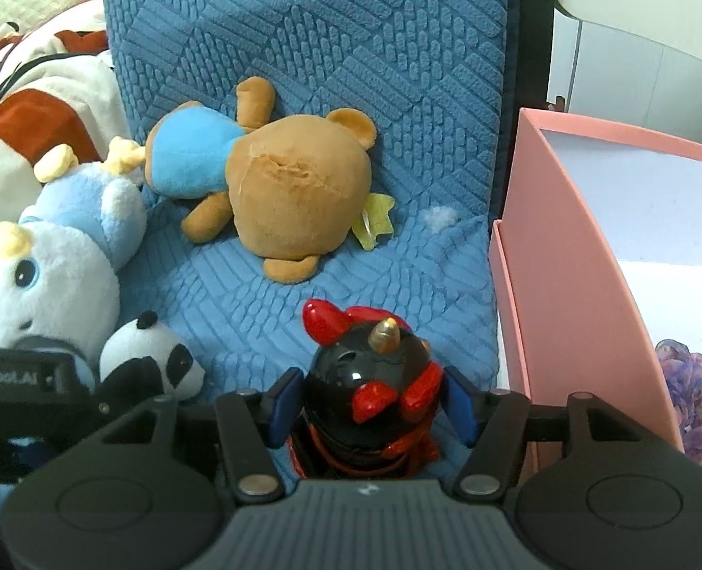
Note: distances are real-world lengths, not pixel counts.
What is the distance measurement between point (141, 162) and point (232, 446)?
304mm

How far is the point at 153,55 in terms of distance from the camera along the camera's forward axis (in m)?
0.26

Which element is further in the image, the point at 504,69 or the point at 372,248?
the point at 372,248

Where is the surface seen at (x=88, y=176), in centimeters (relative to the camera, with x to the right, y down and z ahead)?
(-20.5, -8.6, 23.5)

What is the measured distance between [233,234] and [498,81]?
233mm

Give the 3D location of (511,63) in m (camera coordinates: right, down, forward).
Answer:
(0.102, -0.146, 0.201)

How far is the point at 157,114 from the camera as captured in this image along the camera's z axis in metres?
0.30

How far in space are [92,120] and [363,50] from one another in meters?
0.31

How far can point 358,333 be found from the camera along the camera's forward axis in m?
0.12

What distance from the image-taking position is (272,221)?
0.25m

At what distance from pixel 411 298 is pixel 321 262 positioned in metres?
0.07

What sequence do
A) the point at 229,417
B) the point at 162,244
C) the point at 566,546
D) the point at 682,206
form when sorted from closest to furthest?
the point at 566,546 → the point at 229,417 → the point at 682,206 → the point at 162,244

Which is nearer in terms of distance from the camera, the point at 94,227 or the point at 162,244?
the point at 94,227

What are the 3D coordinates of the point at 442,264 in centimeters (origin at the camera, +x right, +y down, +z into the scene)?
(6.6, -1.5, 27.0)

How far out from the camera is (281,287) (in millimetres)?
262

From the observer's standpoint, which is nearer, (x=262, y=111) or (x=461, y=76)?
(x=461, y=76)

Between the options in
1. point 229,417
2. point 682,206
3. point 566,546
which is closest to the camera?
point 566,546

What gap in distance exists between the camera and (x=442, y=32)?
20.8 cm

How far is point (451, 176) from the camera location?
275 mm

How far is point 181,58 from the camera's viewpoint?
264 millimetres

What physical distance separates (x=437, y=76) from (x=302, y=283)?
6.85 inches

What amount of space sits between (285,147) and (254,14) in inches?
4.74

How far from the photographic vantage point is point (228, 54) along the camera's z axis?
25.8 centimetres
